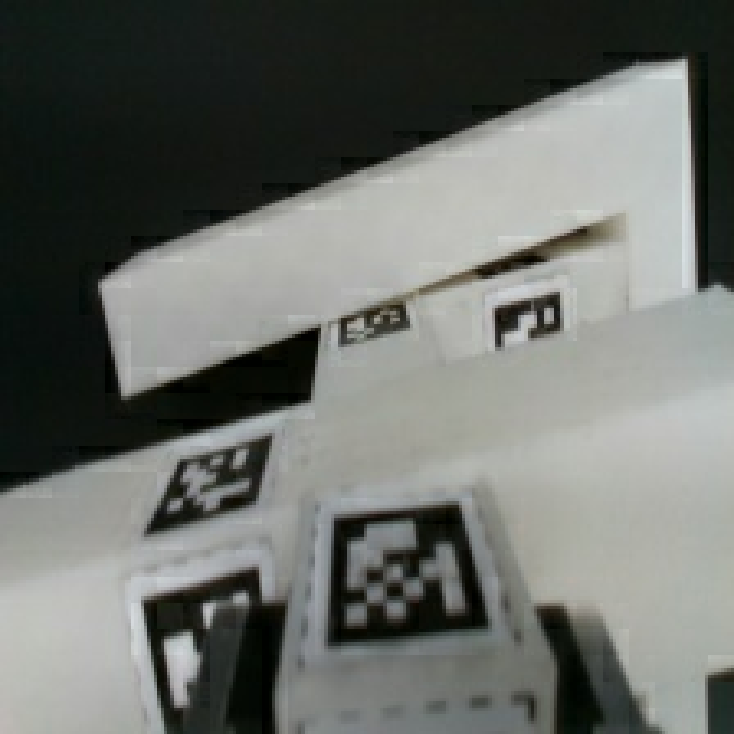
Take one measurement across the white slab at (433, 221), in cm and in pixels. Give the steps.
Actual size ≈ 17.1 cm
Endpoints: (106, 278), (690, 177)
Apparent size = √((690 - 106)² + (278 - 177)²) = 593 px
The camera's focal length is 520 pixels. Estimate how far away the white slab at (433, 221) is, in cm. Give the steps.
Distance = focal length × actual size / apparent size = 520 × 17.1 / 593 = 15.0 cm
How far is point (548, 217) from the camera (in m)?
0.152
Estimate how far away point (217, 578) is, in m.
0.089
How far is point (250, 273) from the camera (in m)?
0.151
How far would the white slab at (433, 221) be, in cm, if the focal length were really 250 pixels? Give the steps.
Distance = focal length × actual size / apparent size = 250 × 17.1 / 593 = 7.2 cm
